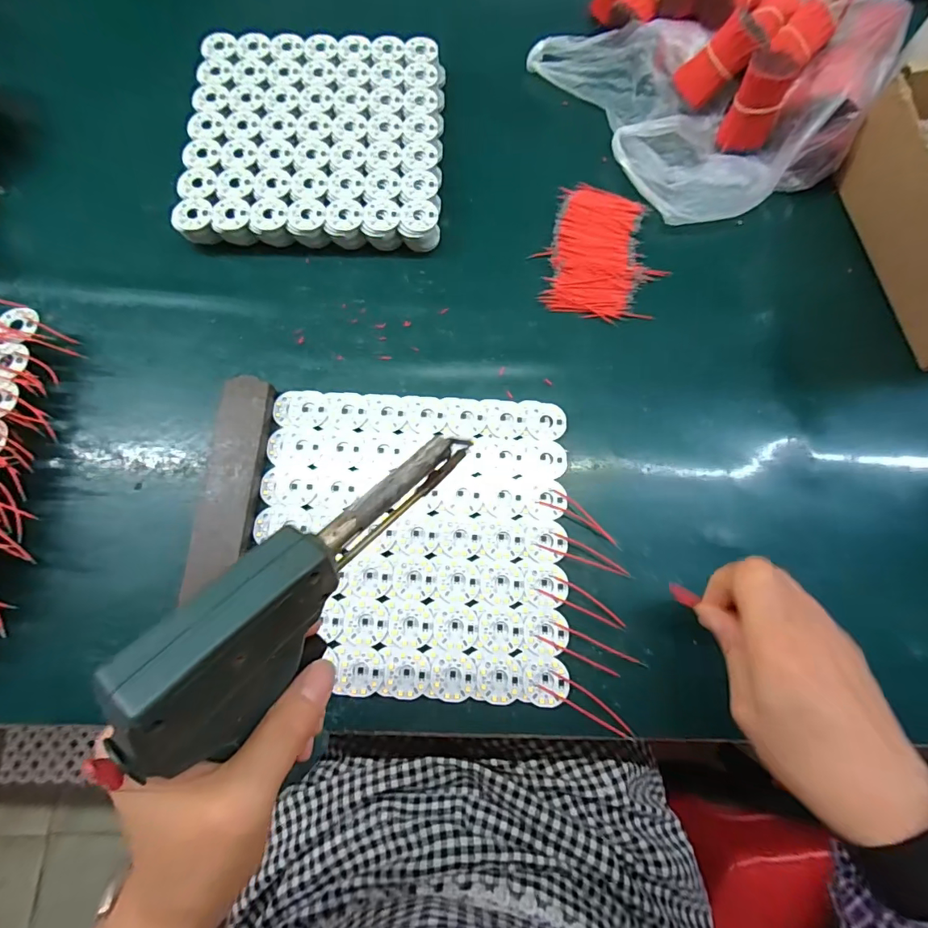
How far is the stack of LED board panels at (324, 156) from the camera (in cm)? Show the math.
Edge pixels: (183, 149), (443, 149)
Real size ~ 23.3 cm
Size in the image = 443 - 183 = 260 px
Focal length ~ 460 px
Distance from the camera = focal length * real size / size in the image = 460 * 23.3 / 260 = 41.2 cm
